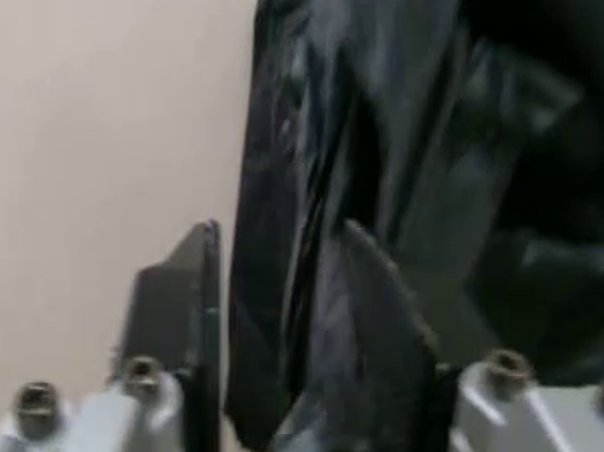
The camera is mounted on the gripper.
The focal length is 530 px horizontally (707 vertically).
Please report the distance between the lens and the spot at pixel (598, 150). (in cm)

31.8 centimetres

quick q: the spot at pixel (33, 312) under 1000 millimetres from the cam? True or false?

true

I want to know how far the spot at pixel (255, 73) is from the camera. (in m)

0.438 metres

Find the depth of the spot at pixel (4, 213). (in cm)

56.3 centimetres

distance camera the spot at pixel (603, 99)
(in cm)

32.2 centimetres

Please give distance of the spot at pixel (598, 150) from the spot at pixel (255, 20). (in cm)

25.6 centimetres

